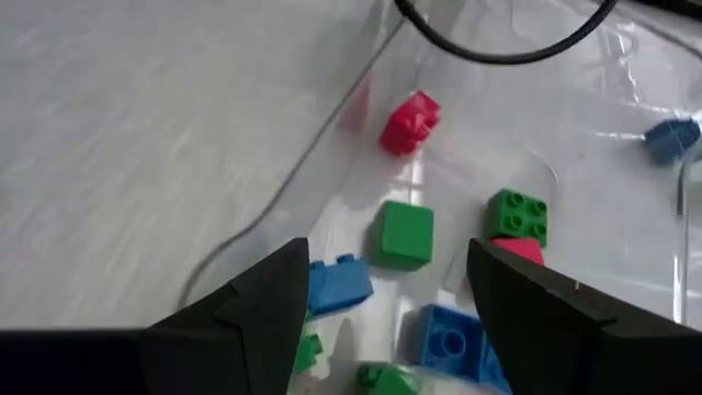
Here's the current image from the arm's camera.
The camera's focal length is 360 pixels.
Query: Would rotating the camera to the left push the green studded brick at (518, 214) further from the centre of view?
Result: yes
Query: If a finger tracing straight across the picture must touch the blue brick at (338, 282) before the green studded brick at (518, 214), does it start from the right or left?
Result: left
